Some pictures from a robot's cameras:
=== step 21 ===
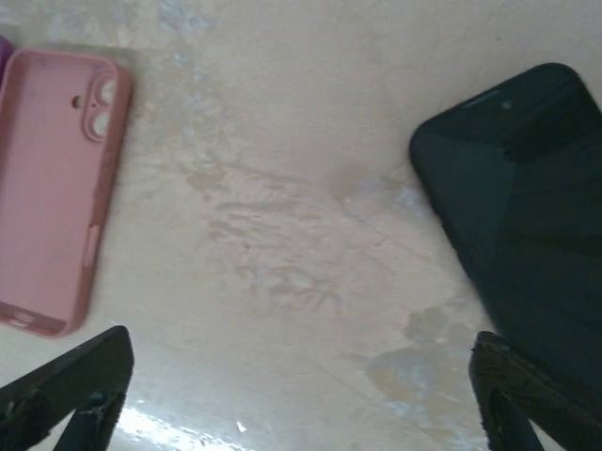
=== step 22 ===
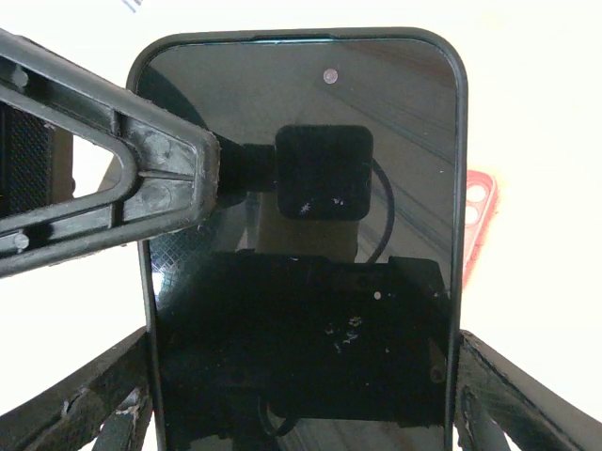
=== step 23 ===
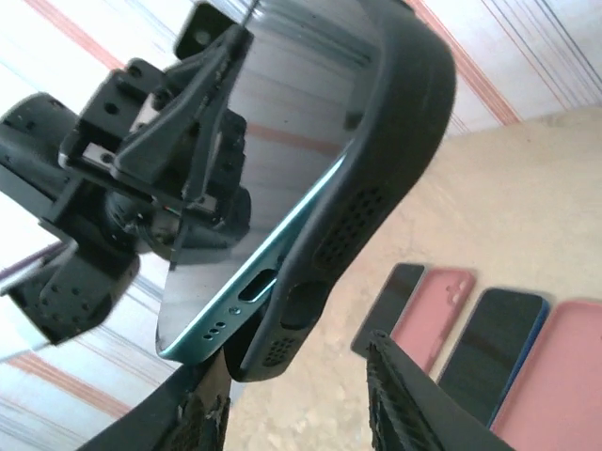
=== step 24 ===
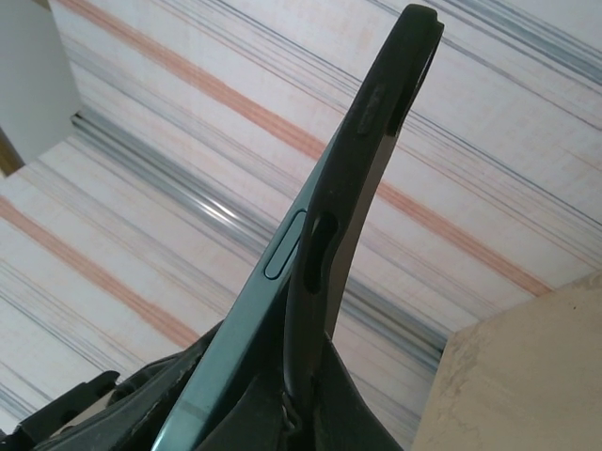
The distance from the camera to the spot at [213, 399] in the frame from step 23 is eighty-four millimetres.
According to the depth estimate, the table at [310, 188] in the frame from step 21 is one hundred eighty millimetres from the camera.
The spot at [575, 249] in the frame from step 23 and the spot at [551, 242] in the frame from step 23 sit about twenty-six millimetres from each other.
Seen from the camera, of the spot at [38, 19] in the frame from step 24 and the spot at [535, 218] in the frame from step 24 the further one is the spot at [38, 19] in the frame from step 24.
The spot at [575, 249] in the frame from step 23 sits three hundred fifty millimetres from the camera.
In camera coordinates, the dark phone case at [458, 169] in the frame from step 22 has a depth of eighty-four millimetres.
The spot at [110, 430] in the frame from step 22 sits eighty-two millimetres from the camera.
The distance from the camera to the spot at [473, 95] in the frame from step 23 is five hundred seventy-one millimetres.
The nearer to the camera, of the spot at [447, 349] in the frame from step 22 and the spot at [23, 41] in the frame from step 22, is the spot at [23, 41] in the frame from step 22.
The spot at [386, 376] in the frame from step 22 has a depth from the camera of eighty-eight millimetres.
